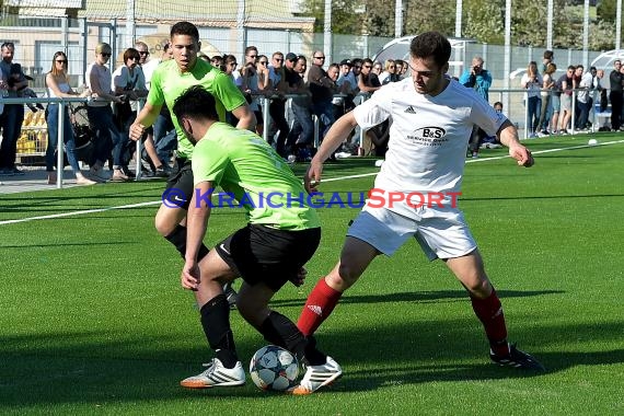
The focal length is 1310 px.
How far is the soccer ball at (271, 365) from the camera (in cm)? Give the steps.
Edge pixels: (249, 368), (299, 368)
Real size ≈ 26.8 cm
Size in pixels = 299 − 249 = 50 px
Depth = focal length × real size ÷ size in pixels = 1310 × 26.8 ÷ 50 = 702.2 cm
